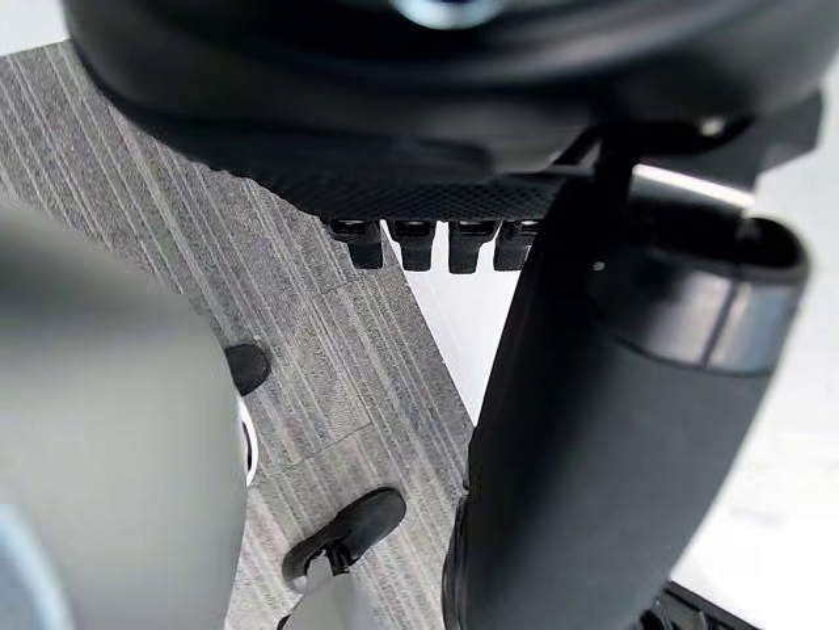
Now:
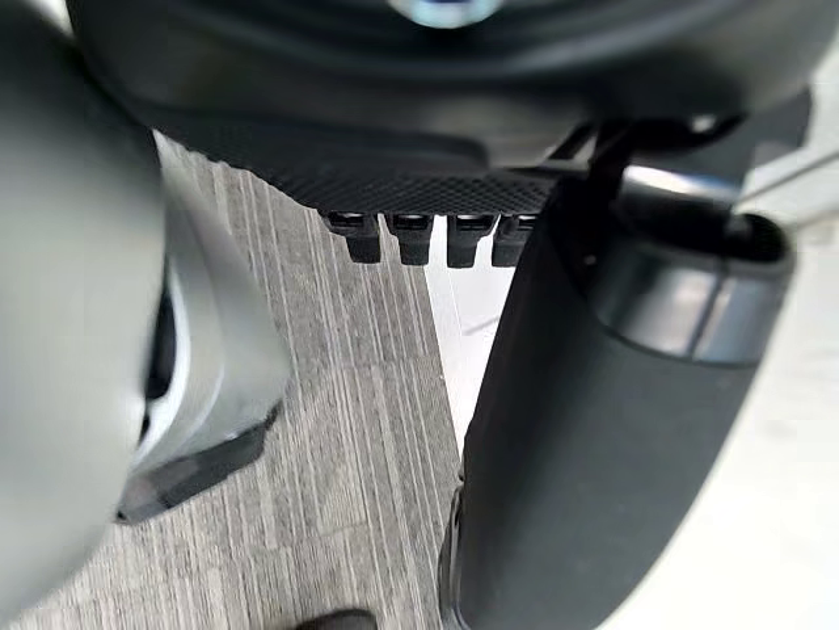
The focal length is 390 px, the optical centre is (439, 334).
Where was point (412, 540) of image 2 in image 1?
[415, 427]
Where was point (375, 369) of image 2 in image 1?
[341, 291]
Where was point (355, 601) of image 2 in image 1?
[379, 484]
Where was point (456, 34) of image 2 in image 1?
on the gripper
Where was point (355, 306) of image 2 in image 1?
[306, 237]
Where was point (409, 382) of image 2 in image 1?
[377, 296]
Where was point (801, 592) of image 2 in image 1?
hidden
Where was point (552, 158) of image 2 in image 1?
on the gripper
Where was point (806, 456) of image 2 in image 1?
hidden
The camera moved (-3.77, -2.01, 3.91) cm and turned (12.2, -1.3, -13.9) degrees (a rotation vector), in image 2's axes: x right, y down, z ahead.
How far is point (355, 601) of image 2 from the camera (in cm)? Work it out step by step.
Match in image 1: (379, 484)
Lens distortion: small
With the camera's turn undone = (379, 484) rotated by (-12.2, 1.3, 13.9) degrees = (333, 567)
Parallax in y = 567 - 601 = -34 px
Pixels from centre = 567 - 334 = 233 px
Depth = (focal length · move down - pixels from centre · move ahead) / parallax = (390 · (-2.01) - 233 · 3.91) / (-34) = (-783.9 - 911.03) / (-34) = -1694.93 / (-34) = 49.9 cm
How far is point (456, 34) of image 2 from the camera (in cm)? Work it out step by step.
Match in image 1: it moves with the camera, so can't triangulate
Depth by eye ≈ 4.0 cm
